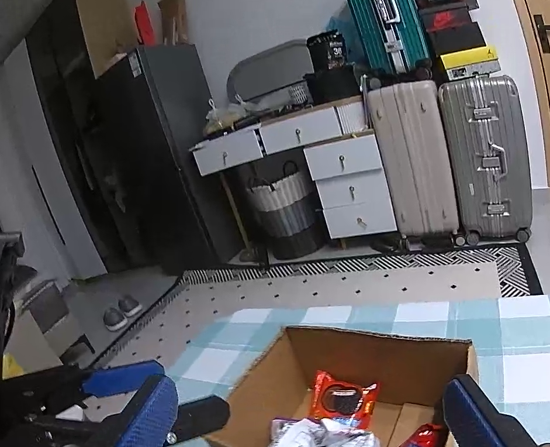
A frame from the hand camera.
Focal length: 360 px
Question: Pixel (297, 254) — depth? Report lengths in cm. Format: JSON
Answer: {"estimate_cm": 190}

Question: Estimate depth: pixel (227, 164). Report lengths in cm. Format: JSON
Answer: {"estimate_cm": 177}

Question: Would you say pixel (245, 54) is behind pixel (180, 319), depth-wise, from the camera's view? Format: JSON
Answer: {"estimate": true}

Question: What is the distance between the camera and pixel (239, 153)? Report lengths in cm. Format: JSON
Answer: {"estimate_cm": 174}

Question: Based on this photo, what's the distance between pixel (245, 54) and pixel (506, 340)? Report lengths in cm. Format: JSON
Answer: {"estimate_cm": 202}

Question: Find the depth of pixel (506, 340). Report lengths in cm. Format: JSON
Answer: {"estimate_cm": 34}

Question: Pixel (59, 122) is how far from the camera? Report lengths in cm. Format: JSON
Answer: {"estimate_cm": 225}

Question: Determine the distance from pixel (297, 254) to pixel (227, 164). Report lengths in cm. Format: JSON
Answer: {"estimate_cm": 60}

